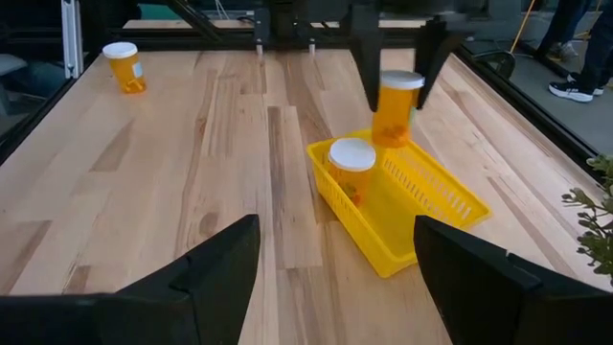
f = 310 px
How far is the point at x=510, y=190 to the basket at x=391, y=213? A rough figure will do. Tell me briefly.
Looks like 16 centimeters.
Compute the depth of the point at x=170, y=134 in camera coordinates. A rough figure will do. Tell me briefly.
Roughly 42 centimeters from the viewpoint.
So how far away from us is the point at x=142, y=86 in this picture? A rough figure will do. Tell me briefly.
Approximately 50 centimeters.
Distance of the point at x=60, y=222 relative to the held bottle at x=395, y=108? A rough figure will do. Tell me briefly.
Just about 35 centimeters.
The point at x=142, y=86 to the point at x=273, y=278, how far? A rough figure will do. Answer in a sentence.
It's about 40 centimeters.
